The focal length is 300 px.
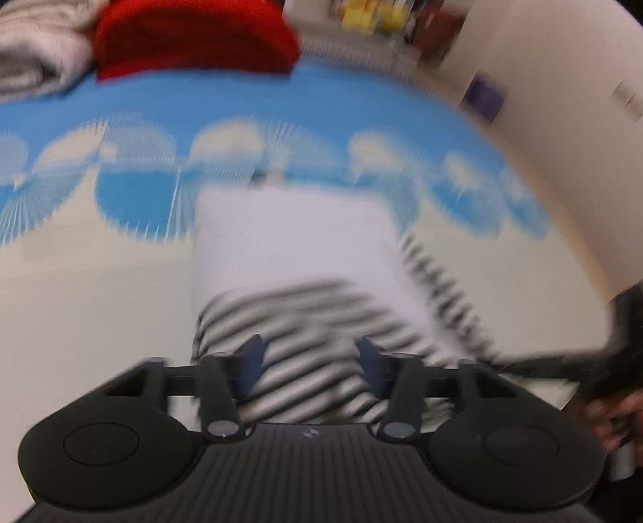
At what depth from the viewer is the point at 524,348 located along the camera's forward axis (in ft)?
1.31

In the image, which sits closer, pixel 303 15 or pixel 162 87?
pixel 162 87

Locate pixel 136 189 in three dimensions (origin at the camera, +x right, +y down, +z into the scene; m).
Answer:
(-0.247, -0.112, 0.350)

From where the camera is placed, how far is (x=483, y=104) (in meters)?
1.20

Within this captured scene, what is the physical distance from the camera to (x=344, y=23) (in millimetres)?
1044

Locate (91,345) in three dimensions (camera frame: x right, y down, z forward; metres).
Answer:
(-0.213, 0.072, 0.221)

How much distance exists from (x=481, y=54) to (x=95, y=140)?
172.9 cm

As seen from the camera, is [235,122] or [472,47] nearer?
[235,122]

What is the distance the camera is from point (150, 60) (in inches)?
21.30

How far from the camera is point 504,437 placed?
0.05 m

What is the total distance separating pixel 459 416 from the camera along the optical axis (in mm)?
61

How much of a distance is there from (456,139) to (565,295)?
652mm

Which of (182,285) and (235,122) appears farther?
(235,122)

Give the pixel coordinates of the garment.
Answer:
[297,250]

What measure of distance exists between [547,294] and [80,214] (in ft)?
2.83

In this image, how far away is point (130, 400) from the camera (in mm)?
62

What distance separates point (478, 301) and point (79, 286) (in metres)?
0.54

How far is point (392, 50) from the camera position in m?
1.17
